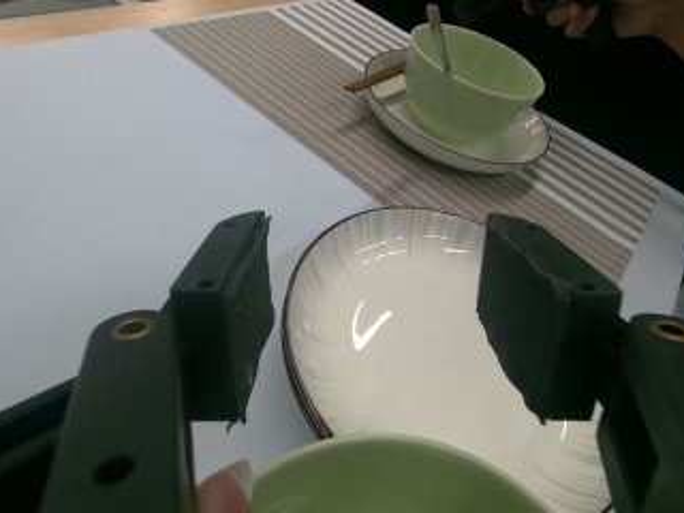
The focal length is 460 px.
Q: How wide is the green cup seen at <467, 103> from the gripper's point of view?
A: about 0.101 m
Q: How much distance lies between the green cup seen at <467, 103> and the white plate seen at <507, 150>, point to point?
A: about 0.076 m
